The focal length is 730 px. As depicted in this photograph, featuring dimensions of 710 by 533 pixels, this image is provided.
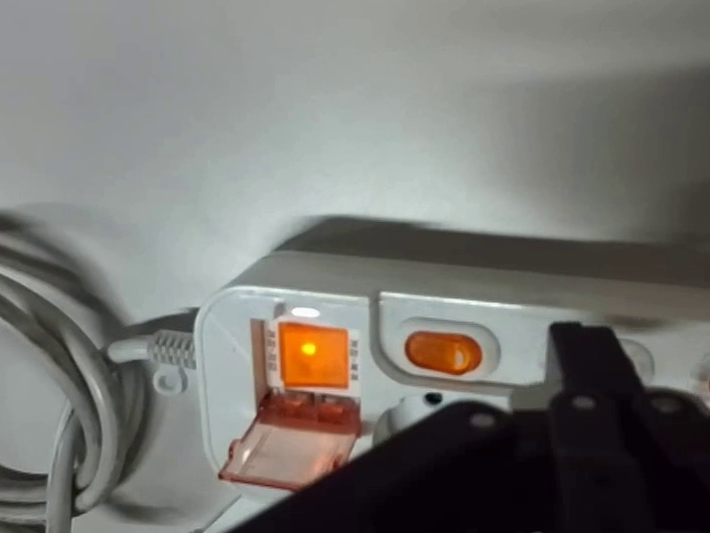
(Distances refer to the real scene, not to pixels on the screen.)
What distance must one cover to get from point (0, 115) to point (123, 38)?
0.06 meters

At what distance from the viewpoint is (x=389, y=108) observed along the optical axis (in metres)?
0.23

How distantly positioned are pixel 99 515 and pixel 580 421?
0.844 feet

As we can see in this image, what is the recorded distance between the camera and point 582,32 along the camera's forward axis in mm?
206

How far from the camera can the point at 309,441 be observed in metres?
0.21

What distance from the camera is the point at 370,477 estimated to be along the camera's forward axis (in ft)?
0.34

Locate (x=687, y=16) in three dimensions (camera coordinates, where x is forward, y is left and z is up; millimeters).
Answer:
(196, -93, 70)

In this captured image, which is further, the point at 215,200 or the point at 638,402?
the point at 215,200

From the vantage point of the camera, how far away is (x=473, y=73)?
218 millimetres

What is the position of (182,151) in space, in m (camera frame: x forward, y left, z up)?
(0.255, 0.056, 0.038)

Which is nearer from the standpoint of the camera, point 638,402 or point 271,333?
point 638,402

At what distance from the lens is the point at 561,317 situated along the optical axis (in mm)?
190

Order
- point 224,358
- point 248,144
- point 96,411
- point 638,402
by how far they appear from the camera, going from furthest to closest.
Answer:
1. point 96,411
2. point 248,144
3. point 224,358
4. point 638,402

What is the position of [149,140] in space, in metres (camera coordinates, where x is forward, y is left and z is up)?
(0.257, 0.067, 0.042)

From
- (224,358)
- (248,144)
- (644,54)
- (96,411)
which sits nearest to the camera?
(644,54)

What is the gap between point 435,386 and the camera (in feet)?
0.67

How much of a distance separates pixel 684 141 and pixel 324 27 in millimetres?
114

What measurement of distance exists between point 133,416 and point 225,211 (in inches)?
3.56

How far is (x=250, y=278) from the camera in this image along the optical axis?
22.2 centimetres

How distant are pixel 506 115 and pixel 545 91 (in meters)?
0.01

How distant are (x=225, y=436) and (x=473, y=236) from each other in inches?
3.91

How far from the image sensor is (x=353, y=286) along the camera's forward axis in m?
0.21
